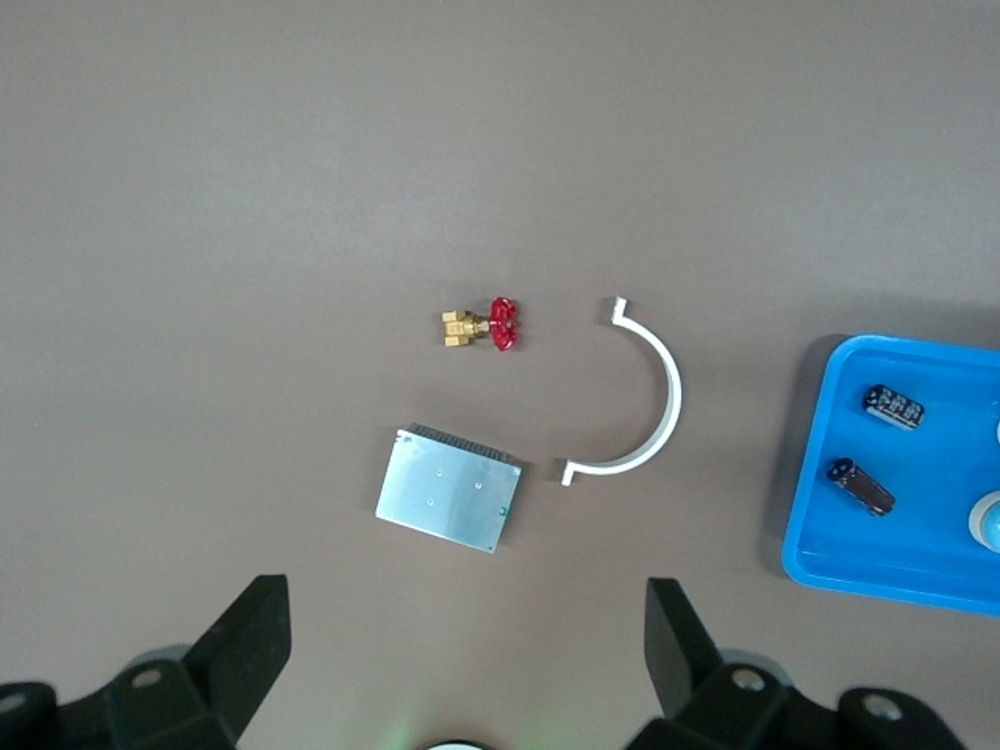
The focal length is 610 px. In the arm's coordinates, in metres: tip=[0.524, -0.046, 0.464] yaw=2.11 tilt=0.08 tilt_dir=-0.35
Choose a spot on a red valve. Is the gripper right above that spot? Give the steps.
Red valve: at (505, 321)
Spot straight below the gripper: (523, 378)
Error right in the picture ≈ -0.015 m
Error up in the picture ≈ 0.061 m
Picture right, in the arm's axes = (cos(yaw), sin(yaw)) = (cos(2.11), sin(2.11)) = (-0.513, 0.858)
Picture up, in the arm's axes = (-sin(yaw), cos(yaw)) = (-0.858, -0.513)
Move = error right × picture right + error up × picture up = -0.015 × (-0.513, 0.858) + 0.061 × (-0.858, -0.513) = (-0.045, -0.044) m
New position = tip + move = (0.524, -0.046) + (-0.045, -0.044) = (0.479, -0.090) m
Distance to move = √((-0.045)² + (-0.044)²) = 0.063 m
Lined up (within 0.02 m)? 0.063 ≥ 0.02, so no
